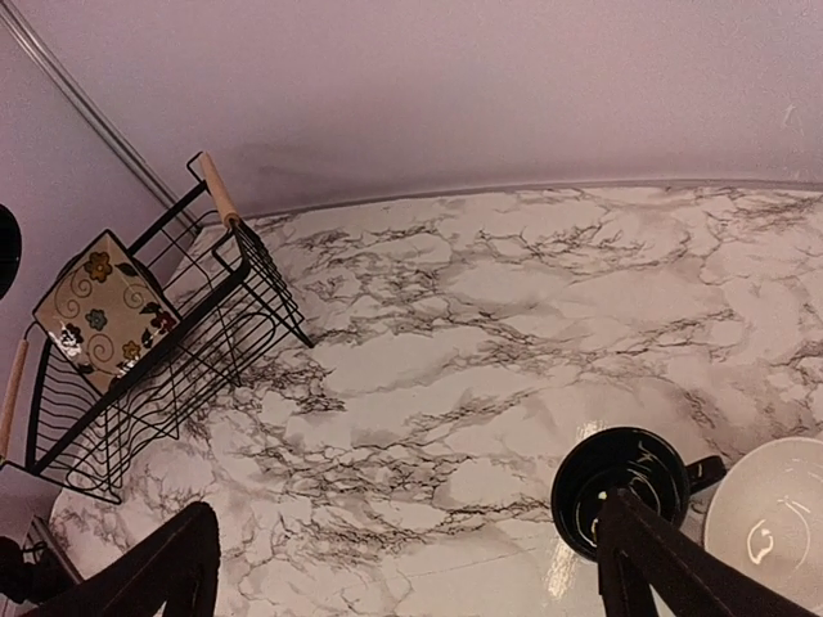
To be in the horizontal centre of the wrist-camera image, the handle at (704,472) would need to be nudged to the left.
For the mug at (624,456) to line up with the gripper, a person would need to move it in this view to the left.
